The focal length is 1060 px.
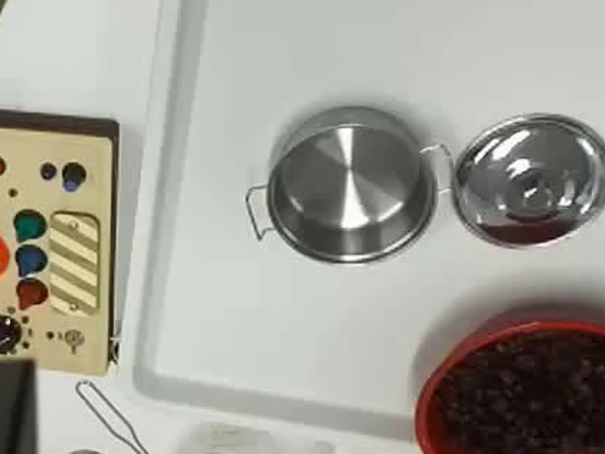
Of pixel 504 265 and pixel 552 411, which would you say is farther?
pixel 552 411

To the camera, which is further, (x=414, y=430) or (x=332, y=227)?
(x=414, y=430)

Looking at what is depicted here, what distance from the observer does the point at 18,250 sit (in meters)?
0.723

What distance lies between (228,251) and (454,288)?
6.03 inches

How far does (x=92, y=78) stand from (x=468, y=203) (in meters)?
0.251

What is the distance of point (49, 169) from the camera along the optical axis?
67.9 cm

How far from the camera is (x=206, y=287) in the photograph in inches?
29.20

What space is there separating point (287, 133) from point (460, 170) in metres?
0.109

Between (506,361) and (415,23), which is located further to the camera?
(506,361)

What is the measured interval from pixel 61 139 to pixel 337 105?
0.175 metres

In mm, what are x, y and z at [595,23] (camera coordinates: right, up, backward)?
(161, 114, -639)

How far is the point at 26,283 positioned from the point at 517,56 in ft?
1.175

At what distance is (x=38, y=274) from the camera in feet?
2.403

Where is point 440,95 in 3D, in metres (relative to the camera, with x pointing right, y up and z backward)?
(0.080, 0.078, -0.663)

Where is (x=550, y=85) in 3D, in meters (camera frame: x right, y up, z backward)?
(0.142, 0.082, -0.658)

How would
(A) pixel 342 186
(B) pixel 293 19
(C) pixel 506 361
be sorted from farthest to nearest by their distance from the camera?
(C) pixel 506 361
(A) pixel 342 186
(B) pixel 293 19

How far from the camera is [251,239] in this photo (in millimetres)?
720

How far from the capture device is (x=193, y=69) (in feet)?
2.159

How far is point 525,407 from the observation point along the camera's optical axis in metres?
0.773

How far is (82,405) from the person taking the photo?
2.702 ft

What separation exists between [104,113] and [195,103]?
0.062 meters

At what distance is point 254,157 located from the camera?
0.688 m

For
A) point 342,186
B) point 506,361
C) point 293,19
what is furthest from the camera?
point 506,361
